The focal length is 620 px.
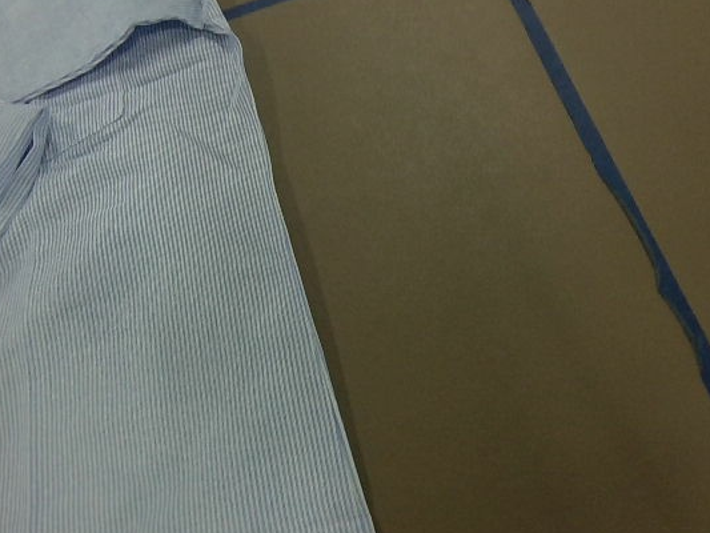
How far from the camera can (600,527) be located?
255 millimetres

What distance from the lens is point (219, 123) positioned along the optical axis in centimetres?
36.0

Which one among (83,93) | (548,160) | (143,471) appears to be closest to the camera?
(143,471)

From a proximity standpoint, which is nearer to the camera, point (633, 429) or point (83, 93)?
point (633, 429)

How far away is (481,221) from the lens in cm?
31.2

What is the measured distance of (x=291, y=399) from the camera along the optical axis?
11.43 inches

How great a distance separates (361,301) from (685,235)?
155 mm

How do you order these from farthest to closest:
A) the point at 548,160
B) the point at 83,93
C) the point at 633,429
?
the point at 83,93, the point at 548,160, the point at 633,429

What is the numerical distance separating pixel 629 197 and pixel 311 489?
205 mm

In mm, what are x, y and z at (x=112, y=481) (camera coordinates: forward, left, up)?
(292, 116, -103)

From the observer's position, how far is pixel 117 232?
33.9 centimetres

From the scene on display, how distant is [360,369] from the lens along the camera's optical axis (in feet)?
0.97

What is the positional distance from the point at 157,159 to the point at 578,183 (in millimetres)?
232

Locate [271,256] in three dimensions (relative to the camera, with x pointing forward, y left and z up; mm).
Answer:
(320, 44, 5)

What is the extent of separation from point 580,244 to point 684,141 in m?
0.08

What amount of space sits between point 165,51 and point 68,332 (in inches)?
7.32

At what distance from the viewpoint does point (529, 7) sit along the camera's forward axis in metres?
0.36

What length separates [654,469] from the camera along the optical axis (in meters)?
0.26

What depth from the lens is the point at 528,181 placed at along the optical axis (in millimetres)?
316

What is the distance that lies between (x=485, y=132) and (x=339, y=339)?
0.14 m

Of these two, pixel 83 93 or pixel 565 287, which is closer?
pixel 565 287

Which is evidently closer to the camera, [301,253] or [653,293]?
[653,293]

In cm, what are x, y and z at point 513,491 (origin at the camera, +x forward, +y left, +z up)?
(26.5, -6.7, -9.5)
